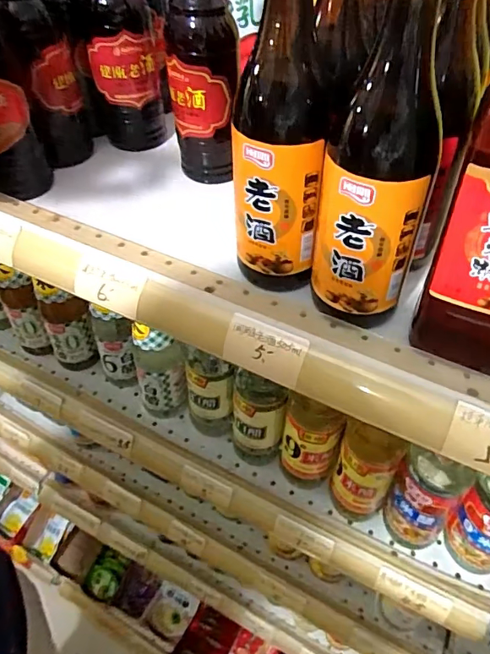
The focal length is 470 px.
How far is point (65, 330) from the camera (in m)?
0.613
